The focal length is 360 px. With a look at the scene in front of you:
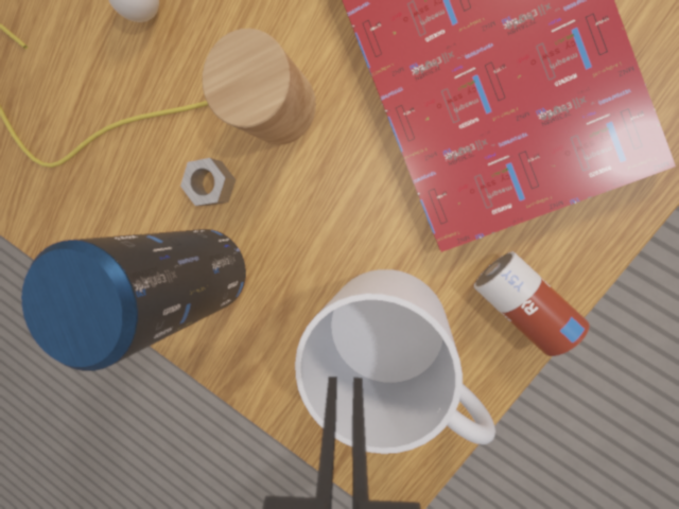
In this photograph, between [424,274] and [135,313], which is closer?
[135,313]

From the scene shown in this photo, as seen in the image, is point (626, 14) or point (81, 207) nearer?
point (626, 14)

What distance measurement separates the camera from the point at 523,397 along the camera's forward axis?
36.30 inches

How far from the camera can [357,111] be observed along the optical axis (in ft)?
0.830

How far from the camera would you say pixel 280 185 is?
0.887 ft

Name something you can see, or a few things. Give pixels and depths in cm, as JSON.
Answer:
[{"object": "mug", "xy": [388, 365], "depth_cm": 26.5}, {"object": "nut", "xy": [197, 177], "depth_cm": 27.4}, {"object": "battery", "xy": [532, 305], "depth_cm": 21.3}, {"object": "cylinder", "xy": [258, 87], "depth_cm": 20.6}, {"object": "book", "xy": [508, 105], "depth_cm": 21.9}, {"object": "can", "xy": [126, 292], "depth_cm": 16.7}]

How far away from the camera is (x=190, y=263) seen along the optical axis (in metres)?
0.216

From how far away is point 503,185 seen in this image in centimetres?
22.5

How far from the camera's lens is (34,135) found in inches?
12.20

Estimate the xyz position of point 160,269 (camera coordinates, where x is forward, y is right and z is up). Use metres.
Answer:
(0.191, -0.095, -0.008)

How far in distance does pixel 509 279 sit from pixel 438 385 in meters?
0.077

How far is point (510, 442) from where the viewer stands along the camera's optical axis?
0.942 meters

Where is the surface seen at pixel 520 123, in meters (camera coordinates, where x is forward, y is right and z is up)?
(0.219, 0.110, 0.080)

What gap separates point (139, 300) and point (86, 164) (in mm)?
202

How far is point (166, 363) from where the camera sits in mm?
1130

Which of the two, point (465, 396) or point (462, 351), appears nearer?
point (465, 396)

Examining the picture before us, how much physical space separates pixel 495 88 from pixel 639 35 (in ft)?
0.292

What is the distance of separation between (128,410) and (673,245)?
1591 millimetres
